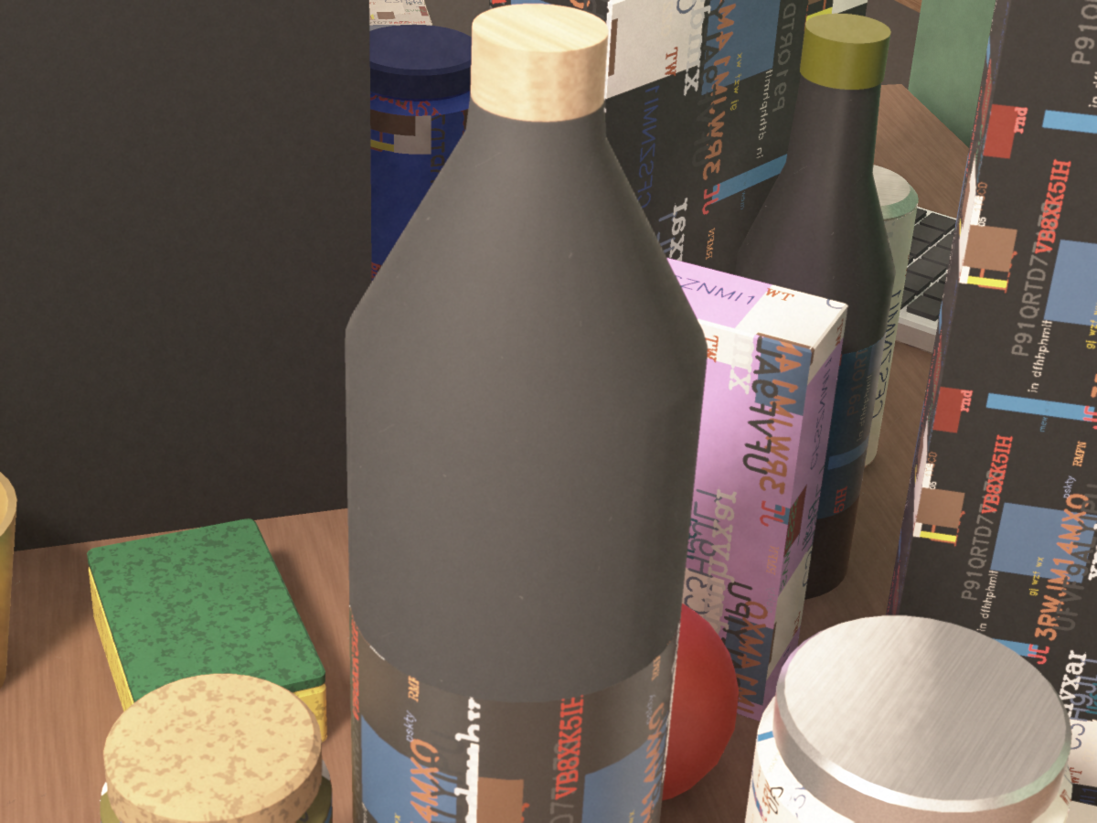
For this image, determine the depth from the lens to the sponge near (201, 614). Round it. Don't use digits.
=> sixty-six centimetres
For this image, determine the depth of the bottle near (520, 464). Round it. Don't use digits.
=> forty-one centimetres
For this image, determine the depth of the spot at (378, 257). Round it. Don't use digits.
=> eighty-six centimetres
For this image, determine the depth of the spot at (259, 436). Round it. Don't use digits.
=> seventy-five centimetres
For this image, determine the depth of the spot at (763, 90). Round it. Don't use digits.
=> seventy-six centimetres
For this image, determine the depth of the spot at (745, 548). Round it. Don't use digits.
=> sixty-four centimetres
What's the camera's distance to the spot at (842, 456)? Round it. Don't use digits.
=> seventy-one centimetres
